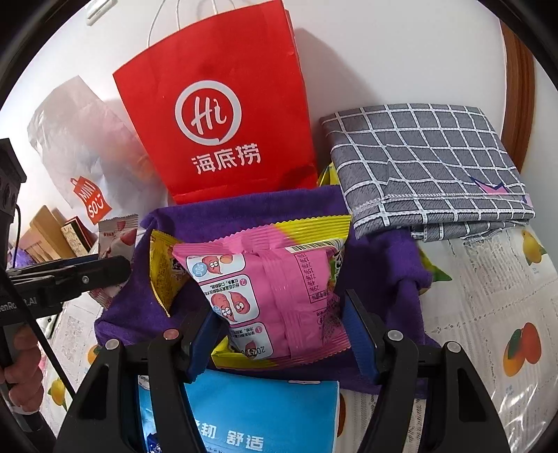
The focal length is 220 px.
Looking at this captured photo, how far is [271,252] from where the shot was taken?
104 mm

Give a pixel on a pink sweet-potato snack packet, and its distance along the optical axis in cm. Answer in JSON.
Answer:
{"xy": [265, 296], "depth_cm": 9.3}

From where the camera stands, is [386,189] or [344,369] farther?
[386,189]

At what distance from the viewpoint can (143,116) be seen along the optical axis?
203mm

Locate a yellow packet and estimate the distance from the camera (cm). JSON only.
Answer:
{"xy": [164, 268], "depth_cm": 20.6}

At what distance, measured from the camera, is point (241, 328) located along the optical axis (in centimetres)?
9.3

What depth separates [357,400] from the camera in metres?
0.125

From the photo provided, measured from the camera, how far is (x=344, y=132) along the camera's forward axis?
0.917 feet

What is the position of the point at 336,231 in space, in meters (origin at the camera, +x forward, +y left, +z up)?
(0.121, -0.030, 0.003)

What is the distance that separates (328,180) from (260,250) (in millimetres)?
206

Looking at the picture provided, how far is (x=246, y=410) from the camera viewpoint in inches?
3.61

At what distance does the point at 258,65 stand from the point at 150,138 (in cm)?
17.1

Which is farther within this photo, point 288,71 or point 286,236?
point 288,71

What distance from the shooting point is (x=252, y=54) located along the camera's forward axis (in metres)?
0.159

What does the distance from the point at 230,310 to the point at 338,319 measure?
0.057 meters

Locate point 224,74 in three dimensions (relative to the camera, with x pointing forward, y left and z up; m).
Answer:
(0.174, 0.063, 0.173)

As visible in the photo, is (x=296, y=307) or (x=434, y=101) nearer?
(x=296, y=307)

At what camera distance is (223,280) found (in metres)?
0.094

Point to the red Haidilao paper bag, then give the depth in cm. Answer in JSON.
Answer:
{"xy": [216, 122], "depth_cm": 21.7}

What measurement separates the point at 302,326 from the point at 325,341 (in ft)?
0.065

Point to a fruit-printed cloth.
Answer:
(488, 296)
